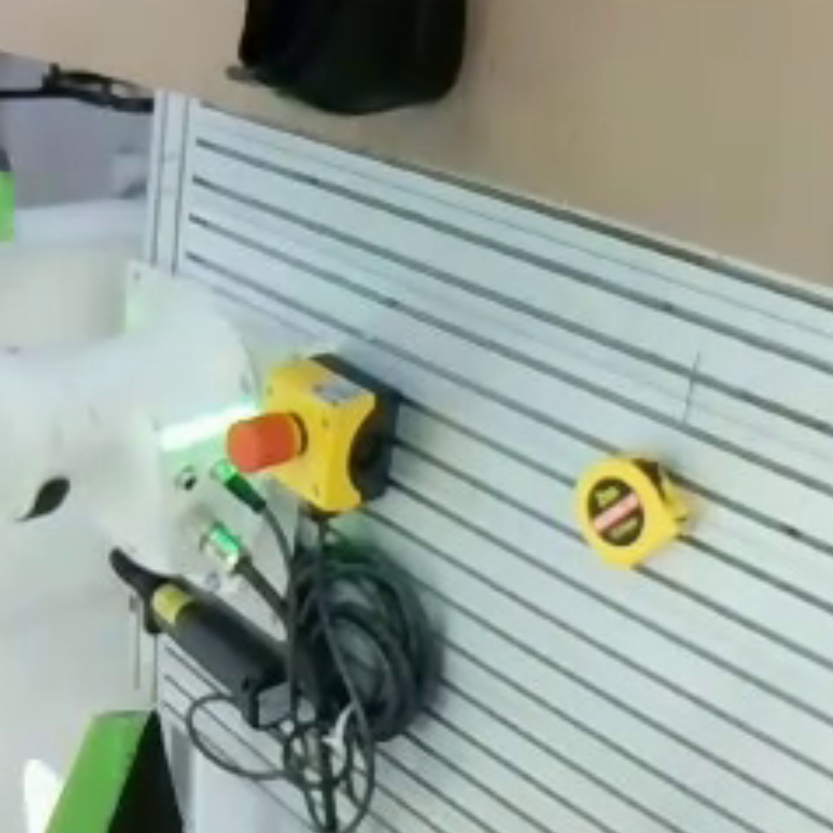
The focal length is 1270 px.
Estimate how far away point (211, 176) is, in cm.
93.9
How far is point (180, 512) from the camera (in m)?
0.889
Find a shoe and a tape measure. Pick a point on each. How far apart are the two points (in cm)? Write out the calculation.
Shoe: at (355, 26), depth ≈ 49.7 cm
Tape measure: at (624, 498), depth ≈ 70.0 cm
Gap across the image ≈ 24.7 cm
Depth gap = 70.0 − 49.7 = 20.3 cm
Total distance = √(gap across the image² + depth gap²) = √(24.7² + 20.3²) = 32.0 cm
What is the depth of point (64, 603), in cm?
213.2
